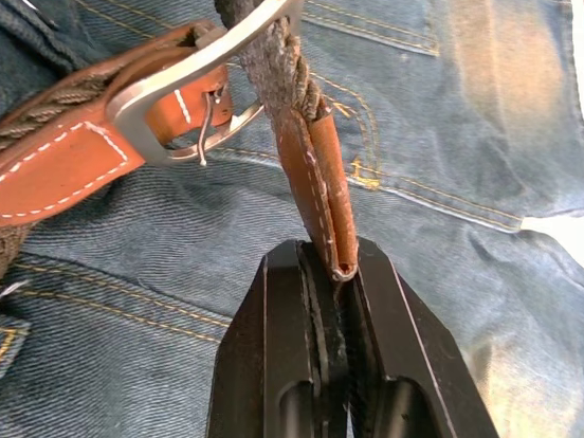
- Between the spot at column 537, row 248 and the spot at column 342, row 26, what's the distance? (Unit: centimeters)
- They're about 20.7 centimetres apart.
- does the spot at column 338, row 390 sit closer to the lens than the spot at column 139, row 414 does
Reply YES or NO.
- YES.
- With the spot at column 378, row 411 as zero, what's the depth of the spot at column 401, row 46? (Unit: centimeters)
- The spot at column 401, row 46 sits 17.1 centimetres further back.
- Estimate how far from the lens the spot at column 342, row 26 is. (Unit: centimeters)
- It's roughly 20.4 centimetres from the lens.
- I'd like the distance from the camera to the spot at column 537, row 248. (Unit: centimeters)
- 29.2 centimetres from the camera.
- Range to the spot at column 287, row 44? (Unit: centimeters)
- Somewhere near 7.0 centimetres.
- How far is the spot at column 378, row 411 from the spot at column 401, row 46? (Unit: centimeters)
- ~21.7 centimetres
